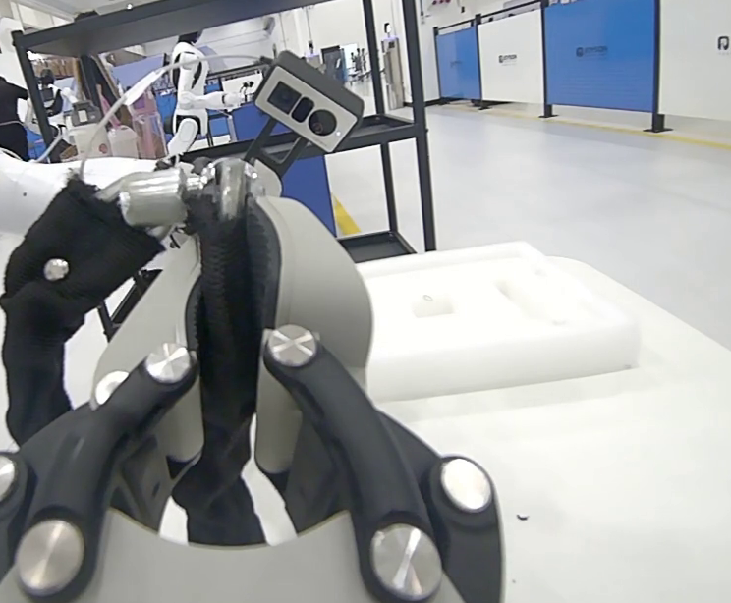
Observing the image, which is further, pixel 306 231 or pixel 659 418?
pixel 659 418

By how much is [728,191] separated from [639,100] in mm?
1340

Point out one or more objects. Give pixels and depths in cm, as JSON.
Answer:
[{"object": "black shelf rack", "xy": [410, 33], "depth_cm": 84.2}, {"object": "white foam tray", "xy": [518, 327], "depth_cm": 46.7}]

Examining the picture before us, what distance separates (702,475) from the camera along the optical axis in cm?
36.9

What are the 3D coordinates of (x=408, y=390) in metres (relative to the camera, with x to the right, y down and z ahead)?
(0.033, 0.080, 0.450)

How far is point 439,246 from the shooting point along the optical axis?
7.275 ft

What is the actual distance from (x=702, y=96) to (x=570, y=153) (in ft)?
2.580

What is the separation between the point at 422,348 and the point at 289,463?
0.354 m

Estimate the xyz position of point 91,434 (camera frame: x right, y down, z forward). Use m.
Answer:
(-0.044, 0.022, 0.070)

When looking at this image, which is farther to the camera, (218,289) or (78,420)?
(218,289)

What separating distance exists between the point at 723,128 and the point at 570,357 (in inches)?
148.52

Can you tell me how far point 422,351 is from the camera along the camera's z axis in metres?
0.441

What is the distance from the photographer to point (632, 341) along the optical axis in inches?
18.19

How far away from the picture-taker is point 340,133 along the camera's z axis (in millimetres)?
288

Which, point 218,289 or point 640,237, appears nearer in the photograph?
point 218,289

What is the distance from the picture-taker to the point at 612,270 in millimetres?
1912

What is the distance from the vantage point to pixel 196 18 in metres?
0.816

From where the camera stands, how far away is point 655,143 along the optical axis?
3.387 meters
